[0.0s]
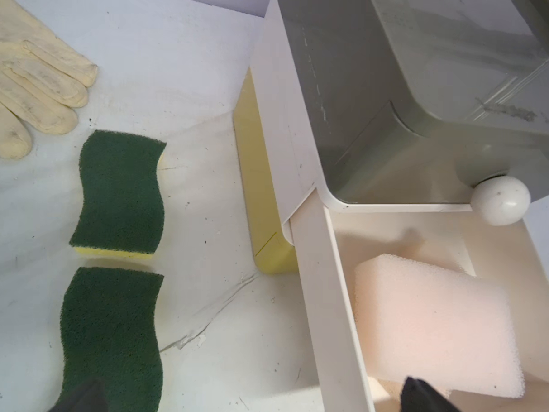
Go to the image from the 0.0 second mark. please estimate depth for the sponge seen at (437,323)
Around 197 millimetres.
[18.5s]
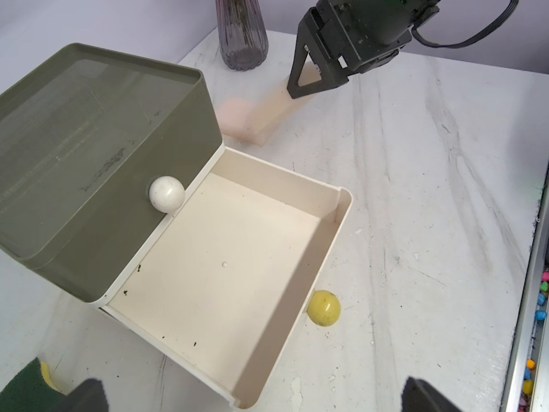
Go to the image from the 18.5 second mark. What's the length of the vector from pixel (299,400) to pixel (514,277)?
Just about 275 millimetres.
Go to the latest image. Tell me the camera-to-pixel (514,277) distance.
361 millimetres from the camera.
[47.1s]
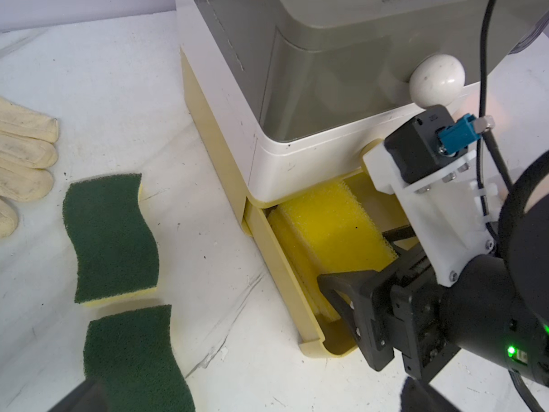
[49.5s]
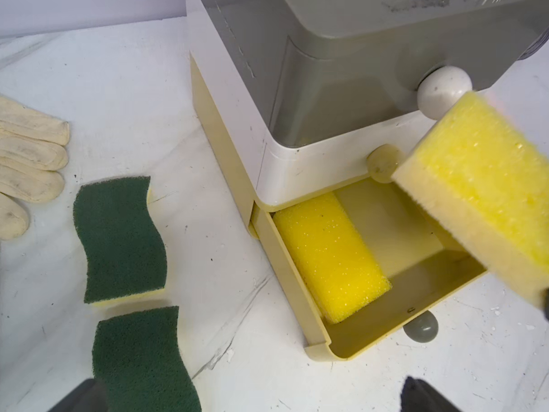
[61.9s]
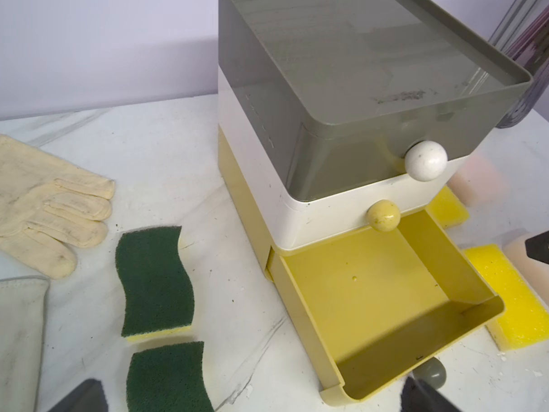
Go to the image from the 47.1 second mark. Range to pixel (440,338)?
The camera is 196 millimetres from pixel (440,338).
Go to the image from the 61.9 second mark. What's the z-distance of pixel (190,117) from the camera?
Estimated at 501 millimetres.
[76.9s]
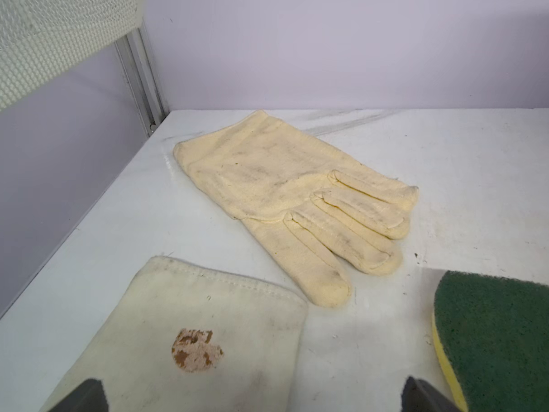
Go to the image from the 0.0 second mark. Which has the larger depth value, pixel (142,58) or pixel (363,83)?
Pixel (142,58), it's more distant.
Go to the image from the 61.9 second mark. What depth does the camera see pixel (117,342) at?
Approximately 294 millimetres.
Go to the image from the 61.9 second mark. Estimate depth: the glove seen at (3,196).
358 millimetres or so.
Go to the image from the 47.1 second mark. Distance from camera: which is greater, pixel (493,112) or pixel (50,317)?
Pixel (493,112) is more distant.
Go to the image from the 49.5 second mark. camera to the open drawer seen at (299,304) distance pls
268 millimetres.
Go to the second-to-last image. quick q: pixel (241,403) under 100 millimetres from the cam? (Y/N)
N
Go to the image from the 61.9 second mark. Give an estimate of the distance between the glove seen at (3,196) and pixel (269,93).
Looks like 358 millimetres.
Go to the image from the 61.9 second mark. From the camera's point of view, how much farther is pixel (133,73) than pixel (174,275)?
That's about 175 millimetres.
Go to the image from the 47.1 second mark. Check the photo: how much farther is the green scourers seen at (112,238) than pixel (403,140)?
Estimated 88 millimetres.
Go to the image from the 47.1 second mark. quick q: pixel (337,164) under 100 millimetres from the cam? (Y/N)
N
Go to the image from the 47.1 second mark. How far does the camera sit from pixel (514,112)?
488 millimetres from the camera.
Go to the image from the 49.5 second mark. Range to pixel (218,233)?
320 millimetres.
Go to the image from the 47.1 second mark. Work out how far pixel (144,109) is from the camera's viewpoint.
About 367 millimetres.
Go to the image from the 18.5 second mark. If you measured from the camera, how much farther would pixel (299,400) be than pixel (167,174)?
Looks like 44 millimetres.
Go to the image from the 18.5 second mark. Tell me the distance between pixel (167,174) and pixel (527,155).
I get 489 millimetres.
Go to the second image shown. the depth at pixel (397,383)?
About 312 millimetres.
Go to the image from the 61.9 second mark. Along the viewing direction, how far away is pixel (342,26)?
Maybe 282 millimetres.
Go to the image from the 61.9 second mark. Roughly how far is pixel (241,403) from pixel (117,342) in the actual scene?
136 millimetres or so.
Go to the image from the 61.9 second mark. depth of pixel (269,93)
I'd say 237 millimetres.
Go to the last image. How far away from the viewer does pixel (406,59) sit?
I'd estimate 385 millimetres.
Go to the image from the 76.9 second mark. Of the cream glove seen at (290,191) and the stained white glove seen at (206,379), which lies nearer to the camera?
Going with the stained white glove.
